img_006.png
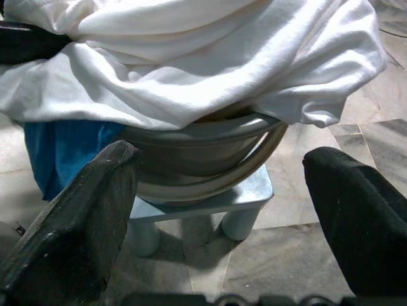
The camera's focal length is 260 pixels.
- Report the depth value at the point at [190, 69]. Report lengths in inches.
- Judging by eye, the point at [190, 69] is 6.8 inches from the camera.
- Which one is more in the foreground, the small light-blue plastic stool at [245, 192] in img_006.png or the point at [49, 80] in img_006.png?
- Checking the small light-blue plastic stool at [245, 192] in img_006.png against the point at [49, 80] in img_006.png, the one with less depth is the point at [49, 80] in img_006.png.
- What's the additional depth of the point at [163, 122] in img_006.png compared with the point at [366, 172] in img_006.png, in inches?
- Seen from the camera, the point at [163, 122] in img_006.png lies further off than the point at [366, 172] in img_006.png by about 4.1 inches.
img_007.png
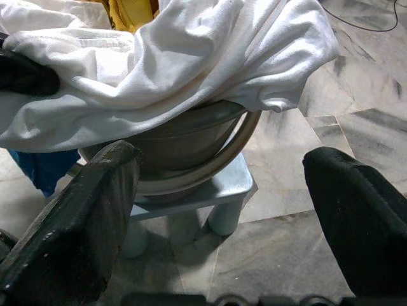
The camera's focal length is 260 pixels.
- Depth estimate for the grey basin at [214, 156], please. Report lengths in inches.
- In this image, the depth of the grey basin at [214, 156] is roughly 13.1 inches.
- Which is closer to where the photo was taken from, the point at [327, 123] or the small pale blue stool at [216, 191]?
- Of the point at [327, 123] and the small pale blue stool at [216, 191], the one in front from the camera's view is the small pale blue stool at [216, 191].
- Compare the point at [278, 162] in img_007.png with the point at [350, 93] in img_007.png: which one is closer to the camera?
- Looking at the point at [278, 162] in img_007.png and the point at [350, 93] in img_007.png, the camera sits closer to the point at [278, 162] in img_007.png.
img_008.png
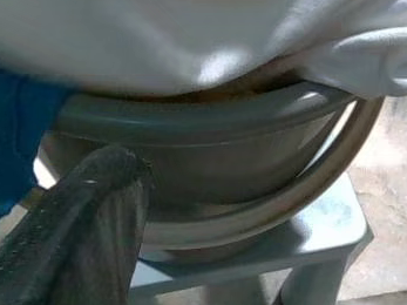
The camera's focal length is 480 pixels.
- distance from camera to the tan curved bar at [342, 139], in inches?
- The range from the camera to the tan curved bar at [342, 139] is 12.7 inches.
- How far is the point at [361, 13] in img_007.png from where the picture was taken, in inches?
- From where the picture was taken, the point at [361, 13] in img_007.png is about 56.6 inches away.
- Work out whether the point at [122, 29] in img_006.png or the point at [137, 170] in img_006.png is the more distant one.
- Of the point at [122, 29] in img_006.png and the point at [137, 170] in img_006.png, the camera is farther from the point at [122, 29] in img_006.png.
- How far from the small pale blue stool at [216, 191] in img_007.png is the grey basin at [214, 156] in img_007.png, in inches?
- The 3D distance between the grey basin at [214, 156] in img_007.png and the small pale blue stool at [216, 191] in img_007.png comes to 6.5 inches.
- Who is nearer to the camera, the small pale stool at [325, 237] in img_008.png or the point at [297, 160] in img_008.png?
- Looking at the small pale stool at [325, 237] in img_008.png and the point at [297, 160] in img_008.png, what sits nearer the lens is the point at [297, 160] in img_008.png.
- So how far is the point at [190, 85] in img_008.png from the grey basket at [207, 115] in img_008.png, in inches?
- The distance of the point at [190, 85] in img_008.png from the grey basket at [207, 115] in img_008.png is about 0.6 inches.
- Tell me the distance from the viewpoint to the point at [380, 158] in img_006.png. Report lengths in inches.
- The camera's distance to the point at [380, 158] in img_006.png comes out to 35.2 inches.
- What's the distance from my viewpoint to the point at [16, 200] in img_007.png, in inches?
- The point at [16, 200] in img_007.png sits 28.1 inches from the camera.
